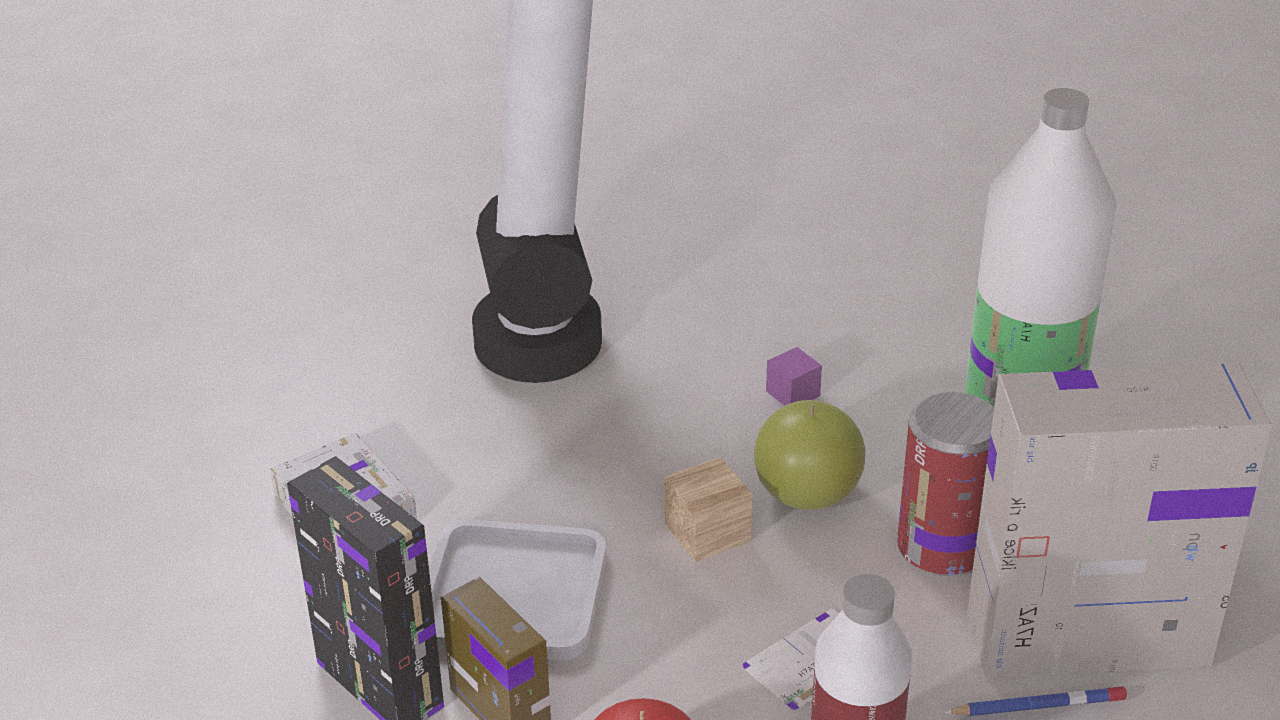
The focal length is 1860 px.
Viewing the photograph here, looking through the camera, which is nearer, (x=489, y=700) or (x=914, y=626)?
(x=489, y=700)

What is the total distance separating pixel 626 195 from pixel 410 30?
411mm

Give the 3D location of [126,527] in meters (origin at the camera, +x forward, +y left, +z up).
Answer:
(1.383, 0.382, -0.125)

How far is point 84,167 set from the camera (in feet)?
5.883

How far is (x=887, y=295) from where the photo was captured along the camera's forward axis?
160.8 centimetres

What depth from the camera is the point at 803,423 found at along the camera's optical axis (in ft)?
4.435

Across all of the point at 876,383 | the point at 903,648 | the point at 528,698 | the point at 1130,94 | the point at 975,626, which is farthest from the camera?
the point at 1130,94

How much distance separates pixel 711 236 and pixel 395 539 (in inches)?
25.03

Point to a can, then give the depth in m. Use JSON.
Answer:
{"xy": [944, 482], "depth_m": 1.275}

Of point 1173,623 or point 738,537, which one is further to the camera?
point 738,537

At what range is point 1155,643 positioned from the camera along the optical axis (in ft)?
4.071

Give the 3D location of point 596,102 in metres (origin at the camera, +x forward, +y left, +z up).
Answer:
(1.882, 0.044, 0.261)

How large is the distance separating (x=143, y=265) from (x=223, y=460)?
295 mm

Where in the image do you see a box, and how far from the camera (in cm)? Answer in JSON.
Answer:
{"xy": [1113, 518], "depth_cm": 116.9}

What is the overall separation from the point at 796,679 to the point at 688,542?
0.471 feet

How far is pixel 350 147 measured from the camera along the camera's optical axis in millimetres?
1817

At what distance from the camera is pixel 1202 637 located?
4.068ft

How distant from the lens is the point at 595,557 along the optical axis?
52.47 inches

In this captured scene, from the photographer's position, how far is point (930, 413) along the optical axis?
1.285 metres
